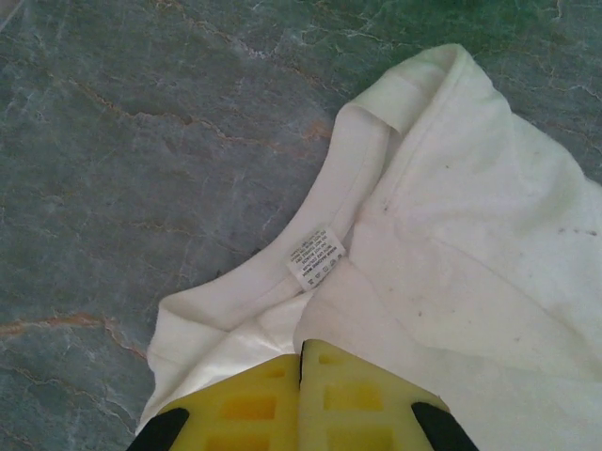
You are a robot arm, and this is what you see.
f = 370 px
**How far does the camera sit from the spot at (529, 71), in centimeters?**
18.9 cm

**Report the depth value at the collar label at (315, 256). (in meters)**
0.191 m

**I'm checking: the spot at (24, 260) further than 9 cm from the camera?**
Yes

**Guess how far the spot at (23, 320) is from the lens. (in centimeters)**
20.2 cm

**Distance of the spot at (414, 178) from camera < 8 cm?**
No

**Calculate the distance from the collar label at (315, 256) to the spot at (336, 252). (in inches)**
0.4 in

